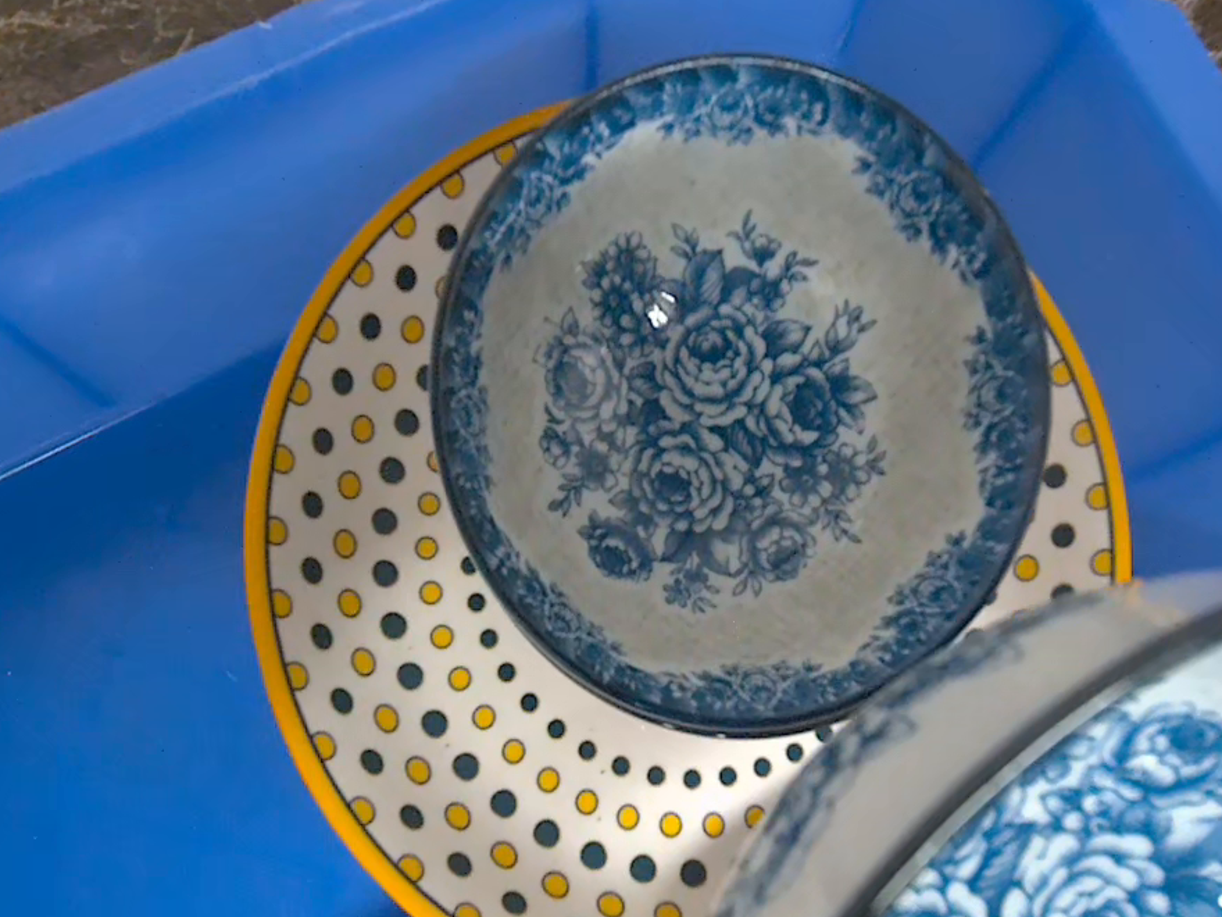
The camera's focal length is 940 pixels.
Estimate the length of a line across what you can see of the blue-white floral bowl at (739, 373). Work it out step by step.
True size ≈ 11.5 cm
Edge pixels: (482, 567), (994, 210)
Size in the image = √((994 - 482)² + (567 - 210)²) = 624 px
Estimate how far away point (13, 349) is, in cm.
21.5
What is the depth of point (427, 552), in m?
0.23
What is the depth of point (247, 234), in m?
0.22
